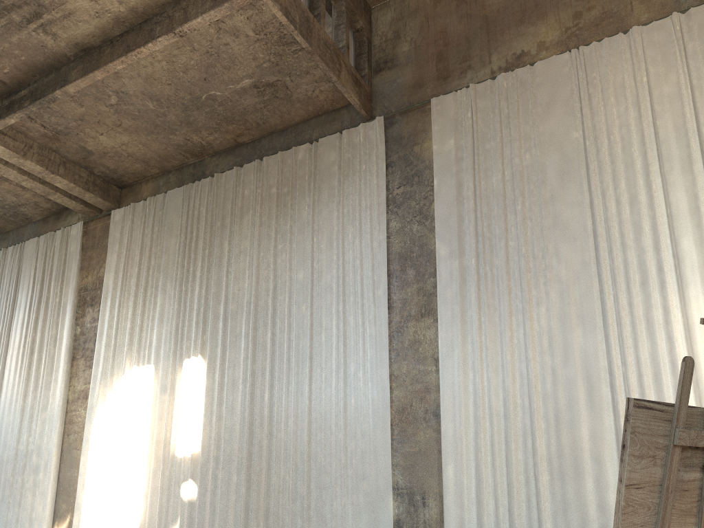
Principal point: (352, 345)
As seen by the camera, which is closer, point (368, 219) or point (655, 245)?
point (655, 245)

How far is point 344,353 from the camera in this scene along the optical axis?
1081 cm

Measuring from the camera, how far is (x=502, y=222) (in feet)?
32.3

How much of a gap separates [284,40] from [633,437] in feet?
35.7

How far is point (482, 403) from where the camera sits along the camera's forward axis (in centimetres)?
928

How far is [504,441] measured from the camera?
9075 mm

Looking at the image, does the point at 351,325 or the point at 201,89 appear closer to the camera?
the point at 351,325

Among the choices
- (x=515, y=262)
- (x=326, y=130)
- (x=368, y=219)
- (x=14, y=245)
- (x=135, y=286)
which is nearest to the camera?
(x=515, y=262)

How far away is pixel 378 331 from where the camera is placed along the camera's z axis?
34.8ft

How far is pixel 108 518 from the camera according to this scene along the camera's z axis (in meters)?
12.7

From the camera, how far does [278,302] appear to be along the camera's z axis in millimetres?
11836

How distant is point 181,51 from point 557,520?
1012 centimetres

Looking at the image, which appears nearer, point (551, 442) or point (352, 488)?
point (551, 442)

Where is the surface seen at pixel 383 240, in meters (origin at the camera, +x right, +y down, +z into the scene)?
(0.58, -1.91, 11.00)

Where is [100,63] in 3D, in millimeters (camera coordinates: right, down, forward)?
(-4452, -4984, 10675)

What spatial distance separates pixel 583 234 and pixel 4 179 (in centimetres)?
1383

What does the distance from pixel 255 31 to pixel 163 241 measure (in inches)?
211

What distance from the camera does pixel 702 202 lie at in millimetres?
8457

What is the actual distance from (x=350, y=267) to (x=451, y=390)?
3119 millimetres

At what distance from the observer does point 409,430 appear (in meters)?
10.0

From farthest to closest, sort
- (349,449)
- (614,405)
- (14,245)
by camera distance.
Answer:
(14,245) → (349,449) → (614,405)

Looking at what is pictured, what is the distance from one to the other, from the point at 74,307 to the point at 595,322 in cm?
1230

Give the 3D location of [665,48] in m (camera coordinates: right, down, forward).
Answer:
(4.81, -4.56, 9.26)
